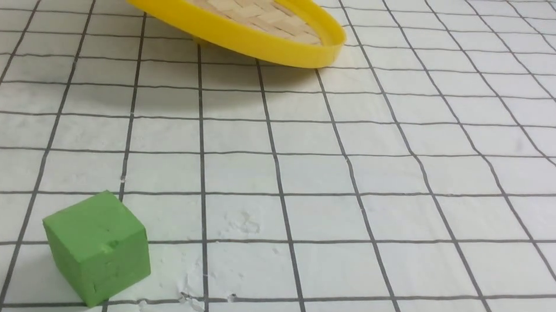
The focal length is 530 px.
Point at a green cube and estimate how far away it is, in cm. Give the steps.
Location: (98, 246)
Endpoints: (78, 202), (122, 290)
Size in the image = sqrt((122 - 78)**2 + (290 - 202)**2) = 98 px
Actual size ~ 4.6 cm
Depth = focal length * actual size / size in the image = 530 * 4.6 / 98 = 24.9 cm
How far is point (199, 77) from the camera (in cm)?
41.1
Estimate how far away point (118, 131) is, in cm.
35.3
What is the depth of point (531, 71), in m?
0.453
